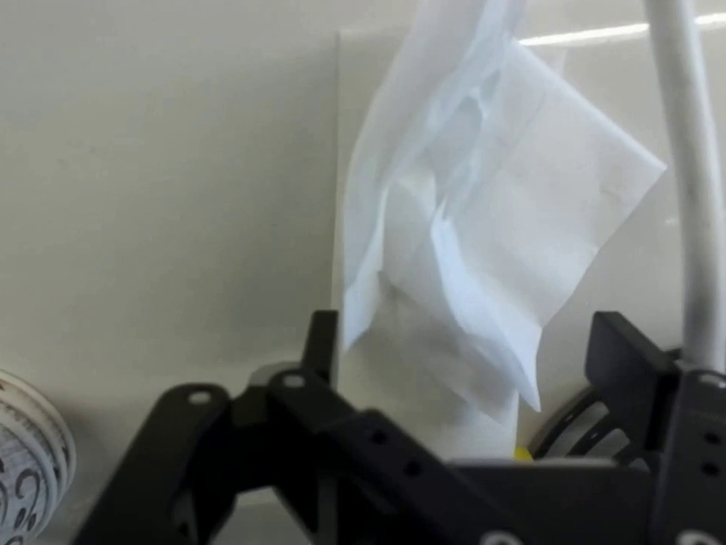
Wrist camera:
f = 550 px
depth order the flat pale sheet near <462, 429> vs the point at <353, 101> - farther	flat pale sheet near <462, 429>
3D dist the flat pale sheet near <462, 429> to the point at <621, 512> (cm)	15.8
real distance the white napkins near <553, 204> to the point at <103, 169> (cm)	17.1
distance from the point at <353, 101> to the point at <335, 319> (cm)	9.1
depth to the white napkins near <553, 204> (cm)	21.7
